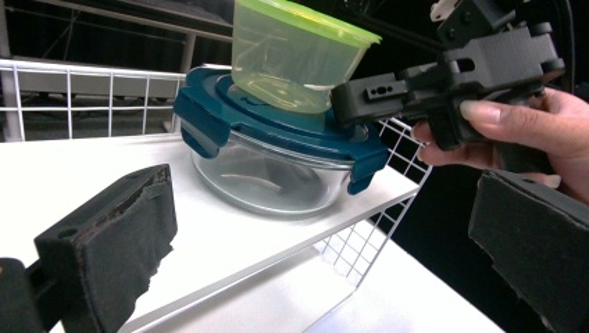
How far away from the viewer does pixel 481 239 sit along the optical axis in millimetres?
86

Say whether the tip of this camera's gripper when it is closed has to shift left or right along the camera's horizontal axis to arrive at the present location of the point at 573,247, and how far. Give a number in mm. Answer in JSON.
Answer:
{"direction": "right", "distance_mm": 47}

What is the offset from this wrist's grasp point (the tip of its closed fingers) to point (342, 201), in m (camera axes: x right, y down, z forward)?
(0.032, 0.023, 0.150)

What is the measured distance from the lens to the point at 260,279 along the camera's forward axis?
1.284 feet

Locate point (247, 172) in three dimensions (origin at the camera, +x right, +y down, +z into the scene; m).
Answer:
(-0.030, 0.004, 0.192)

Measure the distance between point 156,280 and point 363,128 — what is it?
0.554ft

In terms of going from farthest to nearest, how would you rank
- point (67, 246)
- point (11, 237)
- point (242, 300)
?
1. point (242, 300)
2. point (11, 237)
3. point (67, 246)

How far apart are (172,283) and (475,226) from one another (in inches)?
5.26

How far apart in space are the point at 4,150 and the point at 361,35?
0.243 metres

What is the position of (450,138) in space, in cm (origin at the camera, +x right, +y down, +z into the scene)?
(10.3, -1.9, 19.9)

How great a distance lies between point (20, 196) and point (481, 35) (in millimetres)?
293

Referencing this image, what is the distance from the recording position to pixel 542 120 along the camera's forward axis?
166mm

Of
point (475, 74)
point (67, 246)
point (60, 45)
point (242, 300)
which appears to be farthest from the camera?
point (60, 45)

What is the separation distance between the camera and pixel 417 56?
3.799 ft

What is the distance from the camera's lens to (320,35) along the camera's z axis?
18.1 cm

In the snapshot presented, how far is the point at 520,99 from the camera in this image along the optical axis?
18.6 centimetres

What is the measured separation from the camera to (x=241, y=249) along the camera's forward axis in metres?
0.180

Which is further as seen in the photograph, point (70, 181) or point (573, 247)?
point (70, 181)

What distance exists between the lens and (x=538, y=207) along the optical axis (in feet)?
0.223

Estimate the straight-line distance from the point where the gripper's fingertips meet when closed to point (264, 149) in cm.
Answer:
6.9

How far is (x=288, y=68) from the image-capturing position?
194mm

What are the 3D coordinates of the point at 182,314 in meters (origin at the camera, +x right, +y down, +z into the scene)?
(-0.120, 0.158, 0.321)

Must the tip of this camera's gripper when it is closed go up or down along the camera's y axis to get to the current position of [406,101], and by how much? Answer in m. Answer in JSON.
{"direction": "up", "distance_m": 0.047}

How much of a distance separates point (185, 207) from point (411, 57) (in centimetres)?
120.3

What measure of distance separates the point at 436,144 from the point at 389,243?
1.355 feet

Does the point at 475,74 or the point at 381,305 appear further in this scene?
the point at 381,305

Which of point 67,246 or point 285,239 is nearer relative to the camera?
point 67,246
